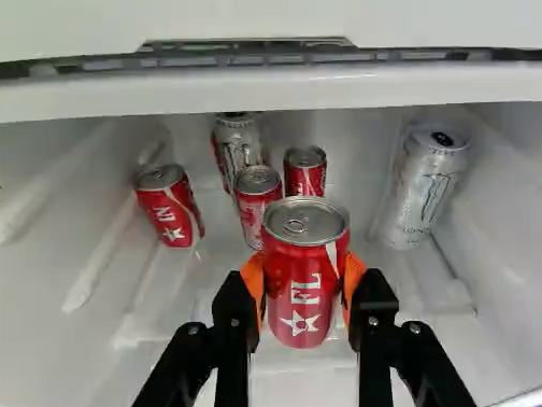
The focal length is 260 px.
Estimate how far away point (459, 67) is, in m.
0.117
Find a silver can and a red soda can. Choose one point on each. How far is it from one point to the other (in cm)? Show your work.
Silver can: at (431, 160), depth ≈ 26.9 cm
Red soda can: at (304, 163), depth ≈ 32.8 cm
Gap across the image ≈ 13.2 cm
Depth gap = 32.8 - 26.9 = 5.9 cm
Total distance = √(gap across the image² + depth gap²) = √(13.2² + 5.9²) = 14.5 cm
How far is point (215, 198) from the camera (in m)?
0.421
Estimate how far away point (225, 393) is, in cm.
9.5
